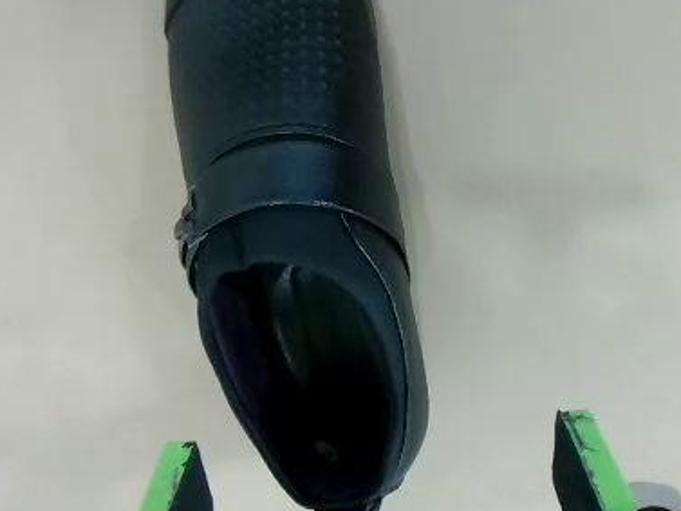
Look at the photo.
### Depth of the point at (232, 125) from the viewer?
around 21.0 cm

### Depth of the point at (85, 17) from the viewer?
around 27.8 cm

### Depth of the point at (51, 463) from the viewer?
around 36.5 cm

